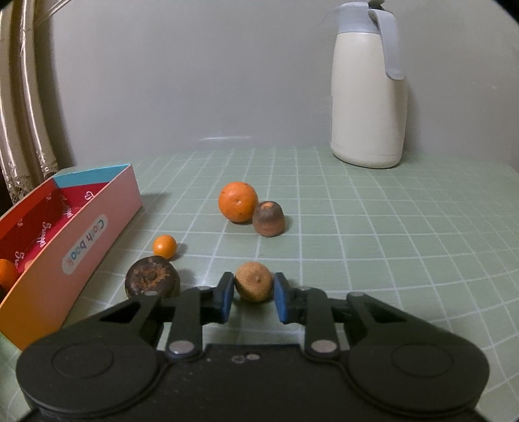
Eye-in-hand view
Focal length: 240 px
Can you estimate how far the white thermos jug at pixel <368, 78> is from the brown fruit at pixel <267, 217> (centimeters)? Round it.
~25 cm.
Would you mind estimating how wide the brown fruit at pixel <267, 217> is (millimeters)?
~29 mm.
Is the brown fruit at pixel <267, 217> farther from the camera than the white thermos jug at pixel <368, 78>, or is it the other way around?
The white thermos jug.
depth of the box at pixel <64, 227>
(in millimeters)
~153 mm.
